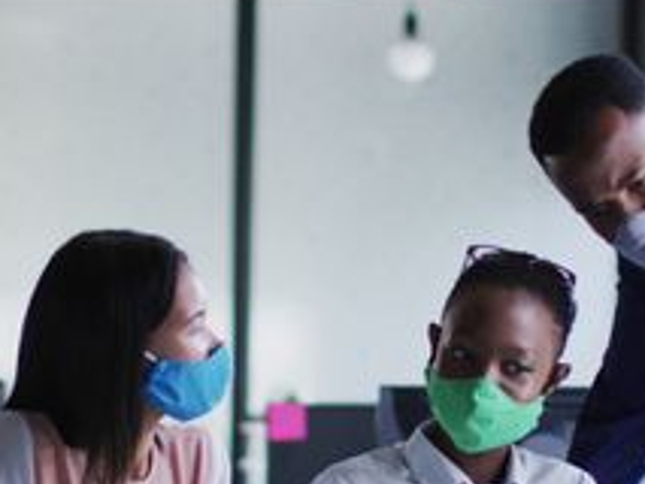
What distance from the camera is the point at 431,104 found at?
918 centimetres

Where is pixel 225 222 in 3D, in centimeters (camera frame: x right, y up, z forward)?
(-32, 6, 918)

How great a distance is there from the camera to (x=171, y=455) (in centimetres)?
329

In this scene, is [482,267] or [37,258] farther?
[37,258]

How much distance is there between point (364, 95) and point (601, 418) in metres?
5.66

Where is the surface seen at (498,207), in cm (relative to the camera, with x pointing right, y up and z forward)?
(57, 11, 910)

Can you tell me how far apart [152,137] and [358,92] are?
2.28 ft

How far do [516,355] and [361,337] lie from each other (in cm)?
569

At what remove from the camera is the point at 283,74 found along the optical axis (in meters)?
9.20

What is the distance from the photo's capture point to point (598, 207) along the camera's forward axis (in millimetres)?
3180

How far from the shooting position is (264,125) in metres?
9.20

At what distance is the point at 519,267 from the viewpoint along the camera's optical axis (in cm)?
347

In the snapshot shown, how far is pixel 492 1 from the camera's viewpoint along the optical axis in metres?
9.22

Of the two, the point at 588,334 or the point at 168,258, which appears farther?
the point at 588,334

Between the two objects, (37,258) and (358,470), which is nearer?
(358,470)

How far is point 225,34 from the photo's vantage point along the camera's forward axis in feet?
30.2

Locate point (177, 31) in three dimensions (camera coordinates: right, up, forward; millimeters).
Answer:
(-480, 695, 9212)

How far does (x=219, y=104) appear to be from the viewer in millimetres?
9212

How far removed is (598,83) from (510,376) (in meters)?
0.48

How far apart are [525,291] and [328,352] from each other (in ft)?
18.6

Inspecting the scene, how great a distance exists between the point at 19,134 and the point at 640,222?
6195 millimetres
